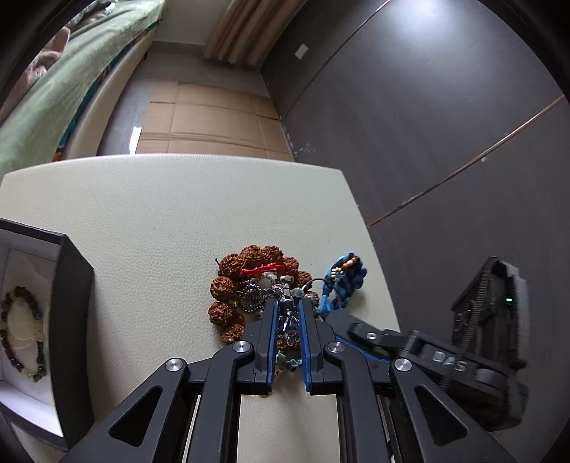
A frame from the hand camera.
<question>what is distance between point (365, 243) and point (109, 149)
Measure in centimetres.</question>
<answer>84.4 centimetres</answer>
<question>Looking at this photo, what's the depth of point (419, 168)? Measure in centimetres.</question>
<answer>48.7 centimetres</answer>
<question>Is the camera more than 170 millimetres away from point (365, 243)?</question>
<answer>Yes</answer>
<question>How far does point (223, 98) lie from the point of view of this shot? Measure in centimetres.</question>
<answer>89.5 centimetres</answer>
